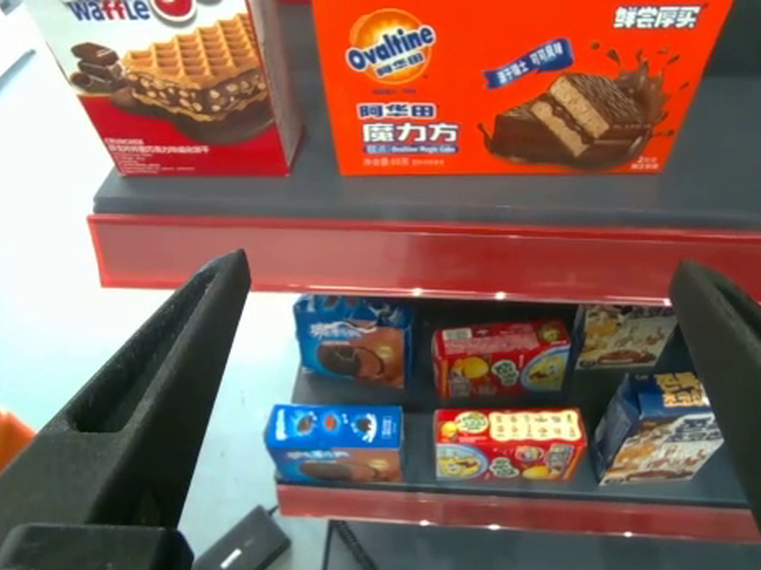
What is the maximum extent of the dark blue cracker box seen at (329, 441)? Around 13cm long.
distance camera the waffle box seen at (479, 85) About 24cm from the camera.
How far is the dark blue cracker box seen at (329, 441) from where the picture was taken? Looks like 52cm.
